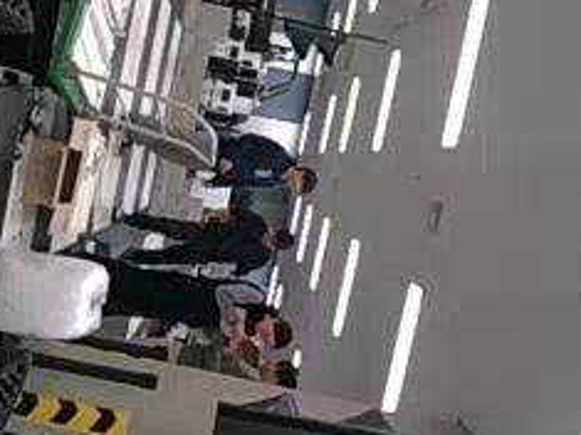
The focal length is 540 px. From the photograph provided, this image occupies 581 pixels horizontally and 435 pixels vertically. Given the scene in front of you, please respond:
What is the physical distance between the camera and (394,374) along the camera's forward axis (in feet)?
15.235

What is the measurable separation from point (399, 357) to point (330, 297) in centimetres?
319.9

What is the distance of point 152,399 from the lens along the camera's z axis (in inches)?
106.14

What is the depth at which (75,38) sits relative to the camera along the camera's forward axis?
2355mm

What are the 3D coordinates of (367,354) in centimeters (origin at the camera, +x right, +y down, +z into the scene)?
(75.5, 138.2, 561.1)

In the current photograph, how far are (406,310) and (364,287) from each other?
1499 mm

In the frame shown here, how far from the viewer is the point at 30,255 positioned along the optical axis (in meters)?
2.501

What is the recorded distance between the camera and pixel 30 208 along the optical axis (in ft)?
9.128

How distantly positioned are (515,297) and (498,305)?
0.178m

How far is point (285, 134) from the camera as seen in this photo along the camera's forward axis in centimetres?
1288.5

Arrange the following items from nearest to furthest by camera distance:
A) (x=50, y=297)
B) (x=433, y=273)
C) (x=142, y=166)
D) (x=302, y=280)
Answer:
(x=50, y=297) → (x=433, y=273) → (x=142, y=166) → (x=302, y=280)

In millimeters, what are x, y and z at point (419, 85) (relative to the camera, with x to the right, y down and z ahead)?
(1333, -1398, 5740)

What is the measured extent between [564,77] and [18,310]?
3102mm

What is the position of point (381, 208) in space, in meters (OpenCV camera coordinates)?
(1.005, -0.105, 6.172)

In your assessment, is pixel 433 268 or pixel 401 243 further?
pixel 401 243

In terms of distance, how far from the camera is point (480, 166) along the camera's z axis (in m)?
3.911

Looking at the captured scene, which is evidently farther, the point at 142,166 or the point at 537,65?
the point at 142,166

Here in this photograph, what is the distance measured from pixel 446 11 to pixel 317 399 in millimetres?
4020

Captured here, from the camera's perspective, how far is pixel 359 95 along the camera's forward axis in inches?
336.96

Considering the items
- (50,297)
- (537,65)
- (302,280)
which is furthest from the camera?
(302,280)

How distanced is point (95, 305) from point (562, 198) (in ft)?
7.909

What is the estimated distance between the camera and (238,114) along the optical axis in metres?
10.355

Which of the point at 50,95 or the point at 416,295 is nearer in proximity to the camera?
the point at 50,95
